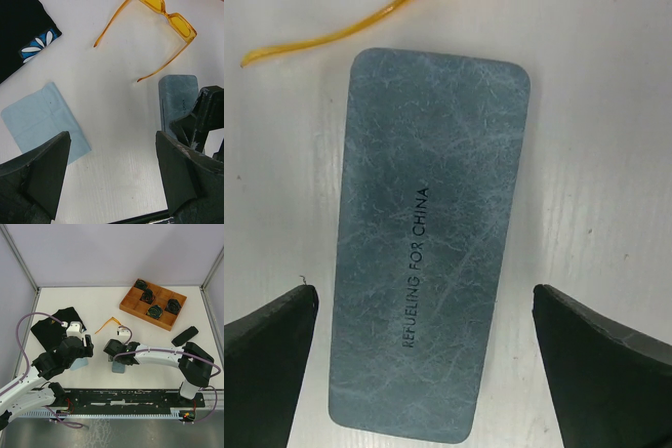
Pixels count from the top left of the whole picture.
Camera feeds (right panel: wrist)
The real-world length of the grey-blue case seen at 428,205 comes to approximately 15.7 centimetres.
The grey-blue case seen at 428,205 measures 6.4 centimetres across.
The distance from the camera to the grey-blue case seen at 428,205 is 15.2 centimetres.
